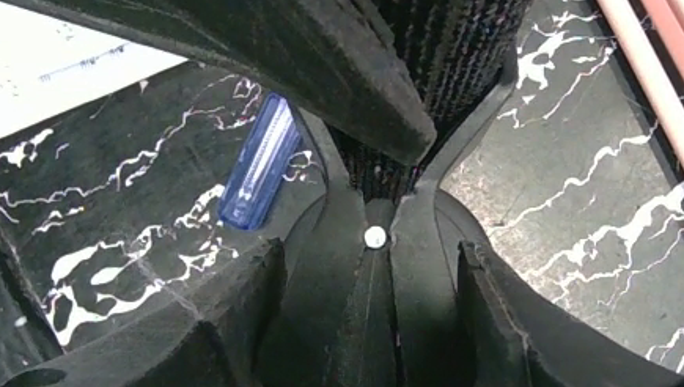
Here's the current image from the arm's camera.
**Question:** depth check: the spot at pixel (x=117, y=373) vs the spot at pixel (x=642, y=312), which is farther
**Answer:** the spot at pixel (x=642, y=312)

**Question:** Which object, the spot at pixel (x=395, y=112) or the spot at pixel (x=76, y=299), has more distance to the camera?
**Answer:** the spot at pixel (x=76, y=299)

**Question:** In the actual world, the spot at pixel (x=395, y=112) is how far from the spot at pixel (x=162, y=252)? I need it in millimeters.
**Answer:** approx. 283 millimetres

